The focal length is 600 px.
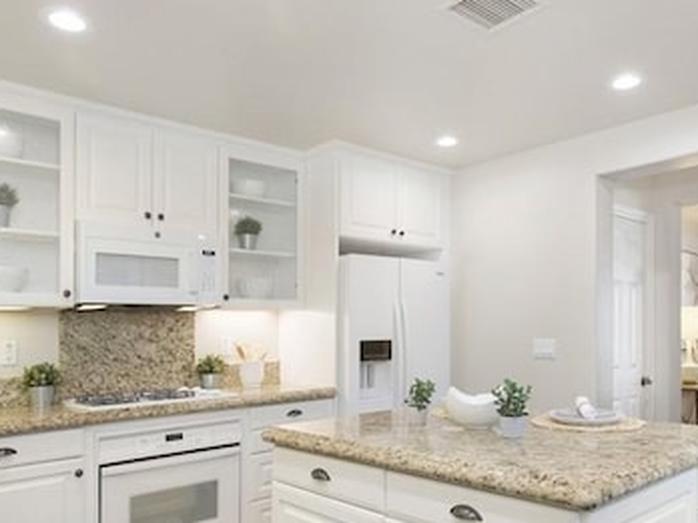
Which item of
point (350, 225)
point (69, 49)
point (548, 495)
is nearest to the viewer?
point (548, 495)

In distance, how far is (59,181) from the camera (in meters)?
3.21

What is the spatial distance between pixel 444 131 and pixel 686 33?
57.8 inches

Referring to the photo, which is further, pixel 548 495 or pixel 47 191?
pixel 47 191

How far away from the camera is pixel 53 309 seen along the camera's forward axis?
327 centimetres

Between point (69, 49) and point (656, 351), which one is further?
point (656, 351)

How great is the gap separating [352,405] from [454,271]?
4.46ft

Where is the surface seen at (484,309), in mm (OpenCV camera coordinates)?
(967, 351, 4192)

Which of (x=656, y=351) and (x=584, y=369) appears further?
(x=656, y=351)

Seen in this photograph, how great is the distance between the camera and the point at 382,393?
3.84 m

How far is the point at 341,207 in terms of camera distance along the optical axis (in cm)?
386

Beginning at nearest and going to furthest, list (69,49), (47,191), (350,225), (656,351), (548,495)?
(548,495), (69,49), (47,191), (350,225), (656,351)

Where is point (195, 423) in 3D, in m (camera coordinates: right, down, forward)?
(-0.79, 0.85, 3.12)

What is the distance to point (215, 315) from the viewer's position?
13.0 feet

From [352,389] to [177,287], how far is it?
119cm

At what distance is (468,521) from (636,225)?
3.81 m

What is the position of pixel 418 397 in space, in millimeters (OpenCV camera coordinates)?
(249, 489, 2088)

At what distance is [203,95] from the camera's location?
3.13 metres

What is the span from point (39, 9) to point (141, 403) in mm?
1797

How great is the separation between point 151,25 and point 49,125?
109cm

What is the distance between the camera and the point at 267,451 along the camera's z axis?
3368mm

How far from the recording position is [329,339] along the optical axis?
3.73 metres

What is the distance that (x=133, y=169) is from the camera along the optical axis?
3.40m
